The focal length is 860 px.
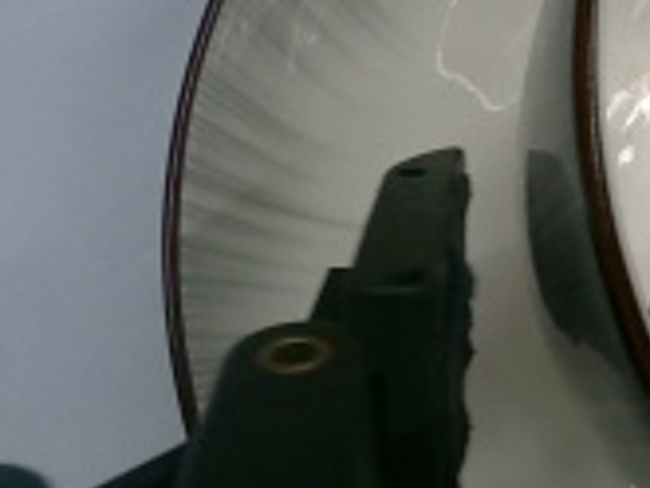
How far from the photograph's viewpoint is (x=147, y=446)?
0.429 ft

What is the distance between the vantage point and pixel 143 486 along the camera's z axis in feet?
0.231

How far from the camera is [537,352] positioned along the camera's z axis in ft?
0.413

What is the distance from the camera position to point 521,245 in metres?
0.129

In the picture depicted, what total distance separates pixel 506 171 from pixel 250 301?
0.047 meters

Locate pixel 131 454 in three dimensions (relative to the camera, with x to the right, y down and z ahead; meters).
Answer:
(-0.027, 0.030, 0.131)

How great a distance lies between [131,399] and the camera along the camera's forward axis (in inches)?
5.21

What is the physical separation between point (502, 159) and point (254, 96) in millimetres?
42

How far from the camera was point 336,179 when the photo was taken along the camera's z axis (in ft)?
0.414

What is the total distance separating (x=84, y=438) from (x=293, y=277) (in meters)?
0.039

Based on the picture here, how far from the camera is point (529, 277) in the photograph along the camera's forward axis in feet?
0.417

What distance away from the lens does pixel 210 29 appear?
110 mm

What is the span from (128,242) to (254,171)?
0.101 ft

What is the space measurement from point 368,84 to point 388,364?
0.065m

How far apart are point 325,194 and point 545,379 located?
43 millimetres

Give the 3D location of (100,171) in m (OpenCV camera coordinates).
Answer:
(-0.033, -0.011, 0.139)

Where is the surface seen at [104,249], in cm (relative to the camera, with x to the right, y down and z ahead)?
(-3.1, 0.1, 13.7)

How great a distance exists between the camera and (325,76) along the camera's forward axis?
0.124 m
